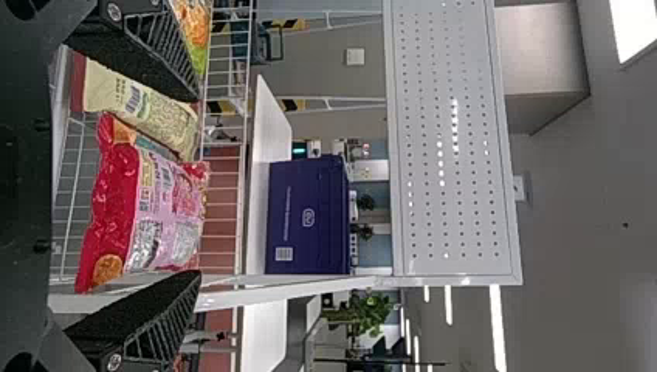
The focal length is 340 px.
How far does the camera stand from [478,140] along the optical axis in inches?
21.22

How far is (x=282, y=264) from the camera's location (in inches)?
53.33

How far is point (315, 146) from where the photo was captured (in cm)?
353.6

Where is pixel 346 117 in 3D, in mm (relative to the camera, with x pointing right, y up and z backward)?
(98, 518, -2588)

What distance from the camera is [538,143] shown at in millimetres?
2852

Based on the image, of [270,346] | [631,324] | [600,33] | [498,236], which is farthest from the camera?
[600,33]

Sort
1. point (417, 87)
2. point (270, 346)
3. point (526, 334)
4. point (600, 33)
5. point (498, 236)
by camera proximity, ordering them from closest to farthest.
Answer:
1. point (498, 236)
2. point (417, 87)
3. point (270, 346)
4. point (600, 33)
5. point (526, 334)

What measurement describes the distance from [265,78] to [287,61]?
0.20 m

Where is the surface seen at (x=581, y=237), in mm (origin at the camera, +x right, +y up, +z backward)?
(1709, -368, -2294)

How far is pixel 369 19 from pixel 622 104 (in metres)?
1.67

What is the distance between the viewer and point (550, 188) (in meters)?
2.66

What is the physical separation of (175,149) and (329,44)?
86.33 inches

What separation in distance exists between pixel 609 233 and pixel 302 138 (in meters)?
2.33

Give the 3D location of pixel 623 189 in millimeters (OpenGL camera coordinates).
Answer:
(1672, -31, -1920)

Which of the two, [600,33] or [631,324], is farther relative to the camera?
[600,33]

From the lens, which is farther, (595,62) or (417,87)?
(595,62)

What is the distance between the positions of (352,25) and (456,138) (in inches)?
84.78

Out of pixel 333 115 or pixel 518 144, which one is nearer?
pixel 333 115

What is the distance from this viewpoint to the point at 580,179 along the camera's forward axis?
2300 millimetres

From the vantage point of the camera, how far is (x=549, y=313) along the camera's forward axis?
8.852 ft

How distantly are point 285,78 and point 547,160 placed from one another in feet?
7.15

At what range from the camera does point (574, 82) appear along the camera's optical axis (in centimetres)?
219.7

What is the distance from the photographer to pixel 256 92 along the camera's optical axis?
1358 mm
